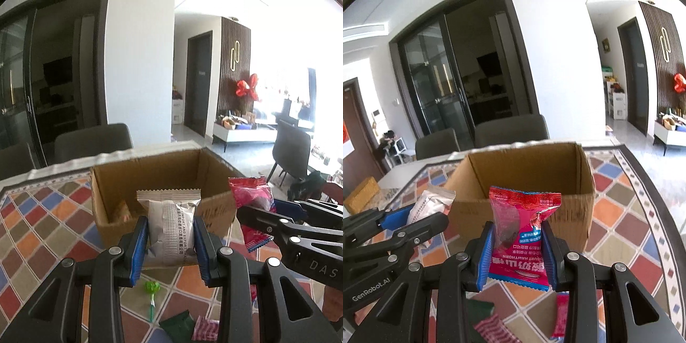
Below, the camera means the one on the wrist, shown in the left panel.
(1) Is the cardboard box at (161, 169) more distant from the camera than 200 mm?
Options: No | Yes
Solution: Yes
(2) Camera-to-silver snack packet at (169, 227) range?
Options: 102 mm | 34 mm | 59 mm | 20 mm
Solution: 102 mm
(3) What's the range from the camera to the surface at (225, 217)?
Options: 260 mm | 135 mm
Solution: 260 mm
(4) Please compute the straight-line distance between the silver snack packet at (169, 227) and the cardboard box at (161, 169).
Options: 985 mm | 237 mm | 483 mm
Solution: 237 mm
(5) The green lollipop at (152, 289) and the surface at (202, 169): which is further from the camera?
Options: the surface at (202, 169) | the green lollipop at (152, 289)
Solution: the surface at (202, 169)
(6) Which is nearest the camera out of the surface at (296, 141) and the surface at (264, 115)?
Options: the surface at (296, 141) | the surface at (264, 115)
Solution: the surface at (296, 141)
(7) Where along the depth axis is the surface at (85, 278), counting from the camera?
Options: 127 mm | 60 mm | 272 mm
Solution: 60 mm
